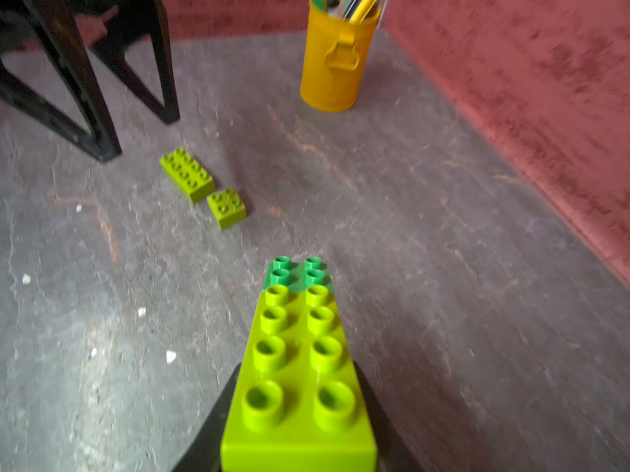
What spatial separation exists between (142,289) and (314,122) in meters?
0.30

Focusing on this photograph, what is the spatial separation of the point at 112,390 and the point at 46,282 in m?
0.12

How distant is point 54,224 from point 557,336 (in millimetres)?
520

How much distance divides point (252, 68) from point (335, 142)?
0.690 feet

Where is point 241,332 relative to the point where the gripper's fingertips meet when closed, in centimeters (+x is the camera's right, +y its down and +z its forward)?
(-5.9, 3.3, 14.0)

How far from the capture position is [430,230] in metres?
0.33

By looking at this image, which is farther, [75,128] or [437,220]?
[437,220]

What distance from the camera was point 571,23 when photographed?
1.091 feet

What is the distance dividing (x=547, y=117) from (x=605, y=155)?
0.08 m

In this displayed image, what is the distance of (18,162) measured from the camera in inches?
11.23

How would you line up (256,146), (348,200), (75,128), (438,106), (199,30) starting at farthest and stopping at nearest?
(199,30), (438,106), (256,146), (348,200), (75,128)

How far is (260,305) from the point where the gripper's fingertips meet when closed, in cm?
2.8

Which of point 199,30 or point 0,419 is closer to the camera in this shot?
point 0,419

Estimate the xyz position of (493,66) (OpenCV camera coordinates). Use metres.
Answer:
(0.270, -0.241, 0.425)

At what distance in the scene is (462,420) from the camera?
9.13 inches

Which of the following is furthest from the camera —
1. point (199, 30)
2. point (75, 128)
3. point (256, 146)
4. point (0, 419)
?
point (199, 30)

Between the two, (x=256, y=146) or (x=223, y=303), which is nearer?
(x=223, y=303)

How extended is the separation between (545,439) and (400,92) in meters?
0.45

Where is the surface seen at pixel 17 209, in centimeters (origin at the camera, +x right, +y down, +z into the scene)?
(-32.1, -2.6, 25.7)

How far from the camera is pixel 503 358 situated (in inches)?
10.37

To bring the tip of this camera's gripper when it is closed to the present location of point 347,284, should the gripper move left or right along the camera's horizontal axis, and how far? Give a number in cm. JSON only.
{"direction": "right", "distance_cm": 3.9}

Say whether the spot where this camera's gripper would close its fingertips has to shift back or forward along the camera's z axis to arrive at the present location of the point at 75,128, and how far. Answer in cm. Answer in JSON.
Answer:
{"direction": "forward", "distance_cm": 3.9}

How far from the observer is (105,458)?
180 millimetres

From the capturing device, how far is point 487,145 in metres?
0.42

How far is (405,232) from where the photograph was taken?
1.045ft

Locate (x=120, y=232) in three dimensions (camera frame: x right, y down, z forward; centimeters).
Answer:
(-20.6, -0.4, 26.4)

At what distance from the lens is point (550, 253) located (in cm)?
33.3
